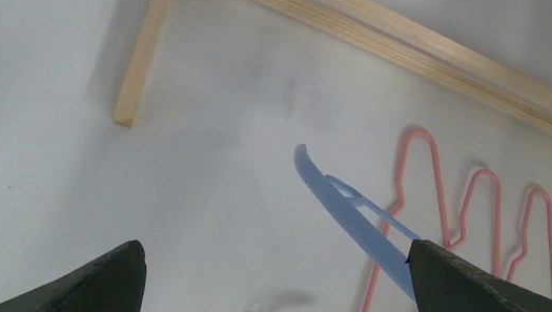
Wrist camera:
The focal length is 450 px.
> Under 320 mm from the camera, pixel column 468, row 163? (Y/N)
N
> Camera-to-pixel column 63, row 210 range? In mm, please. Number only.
272
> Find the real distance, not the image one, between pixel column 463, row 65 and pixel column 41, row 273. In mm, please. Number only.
353
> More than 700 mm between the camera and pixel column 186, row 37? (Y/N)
N
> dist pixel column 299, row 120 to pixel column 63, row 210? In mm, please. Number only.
179
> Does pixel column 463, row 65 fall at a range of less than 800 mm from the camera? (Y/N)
Y
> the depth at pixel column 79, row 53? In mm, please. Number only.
304
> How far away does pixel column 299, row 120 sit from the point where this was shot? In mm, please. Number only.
355
